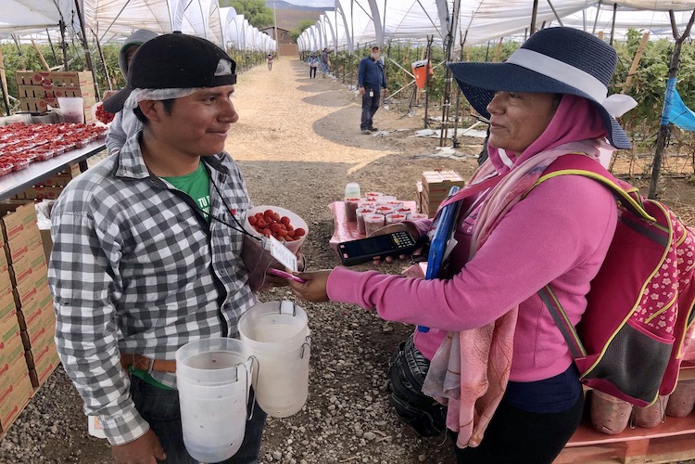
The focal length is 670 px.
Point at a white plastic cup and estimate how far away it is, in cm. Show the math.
Pixel: (278, 355)
Edges: (271, 302), (286, 417)
Size in pixels = sqrt((286 - 271)^2 + (417 - 302)^2) = 116 px
Real size ≈ 21.2 cm
Distance = focal length * real size / size in pixels = 670 * 21.2 / 116 = 122.4 cm
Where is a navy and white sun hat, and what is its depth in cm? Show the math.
Pixel: (551, 75)
Edges: (448, 64), (635, 101)
Size in pixels = sqrt((635 - 448)^2 + (101 - 64)^2) = 191 px
Real size ≈ 33.0 cm
Distance = focal length * real size / size in pixels = 670 * 33.0 / 191 = 115.8 cm
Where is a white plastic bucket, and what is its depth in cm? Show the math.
Pixel: (213, 396)
Edges: (211, 461), (215, 338)
Size in pixels = sqrt((215 - 211)^2 + (461 - 338)^2) = 123 px
Real size ≈ 21.0 cm
Distance = focal length * real size / size in pixels = 670 * 21.0 / 123 = 114.4 cm
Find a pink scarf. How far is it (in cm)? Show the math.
Pixel: (492, 343)
Edges: (456, 444), (564, 96)
Size in pixels = sqrt((564 - 456)^2 + (444 - 96)^2) = 364 px
Real size ≈ 66.3 cm
Distance = focal length * real size / size in pixels = 670 * 66.3 / 364 = 122.0 cm
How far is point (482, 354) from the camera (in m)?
1.223
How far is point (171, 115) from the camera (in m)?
1.183
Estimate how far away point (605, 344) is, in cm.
124.6
